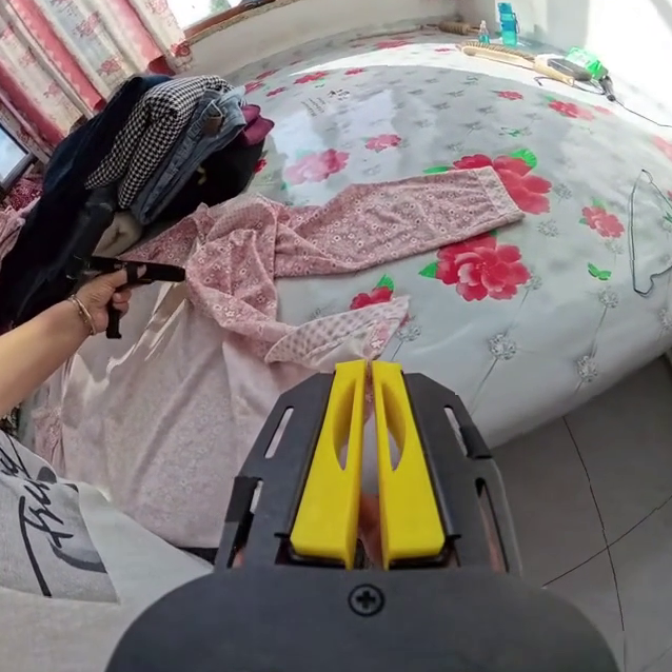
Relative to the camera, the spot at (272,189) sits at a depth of 0.557 meters.
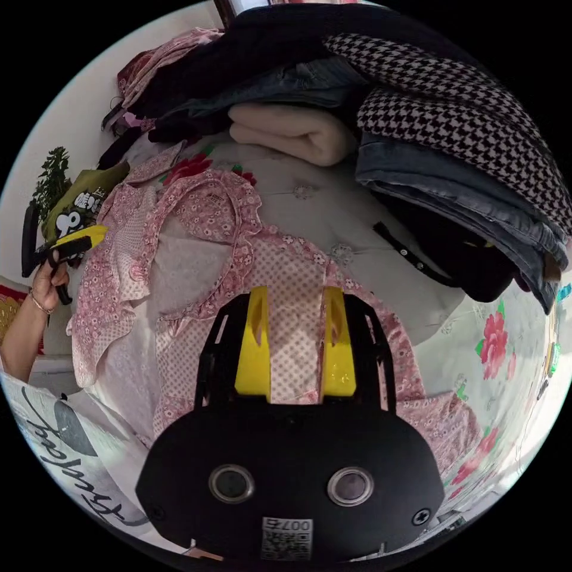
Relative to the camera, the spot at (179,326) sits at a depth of 0.195 meters.
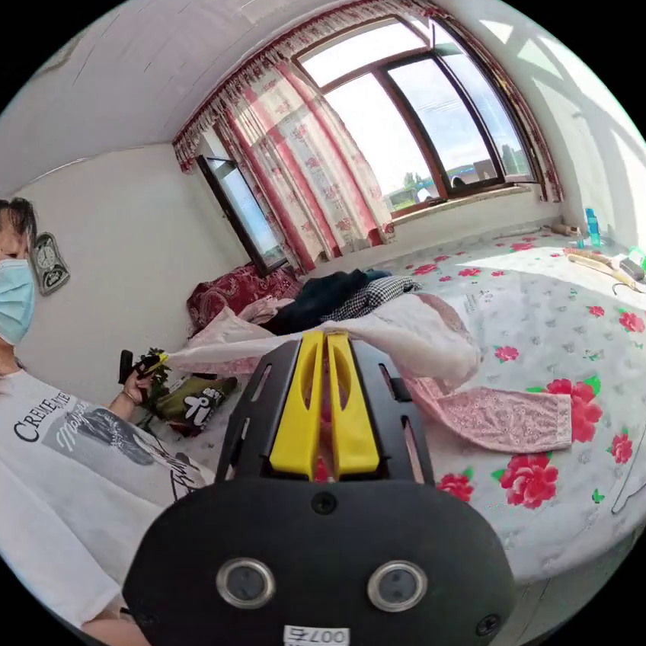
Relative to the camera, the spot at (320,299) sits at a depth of 0.758 meters.
